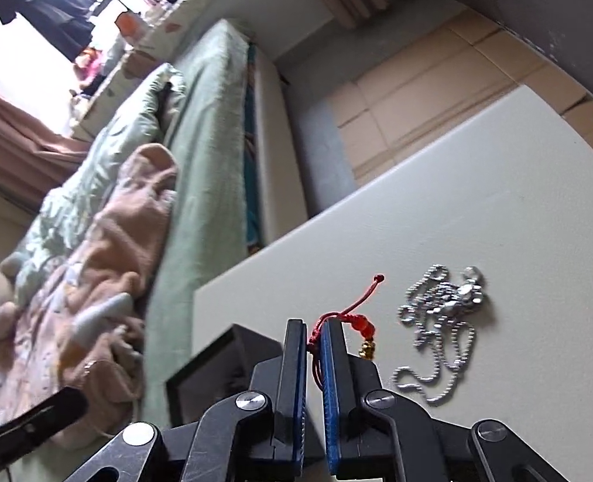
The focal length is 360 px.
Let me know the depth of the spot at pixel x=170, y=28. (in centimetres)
around 140.1 cm
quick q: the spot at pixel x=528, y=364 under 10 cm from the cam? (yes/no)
no
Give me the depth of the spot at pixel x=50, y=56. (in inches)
around 73.2 in
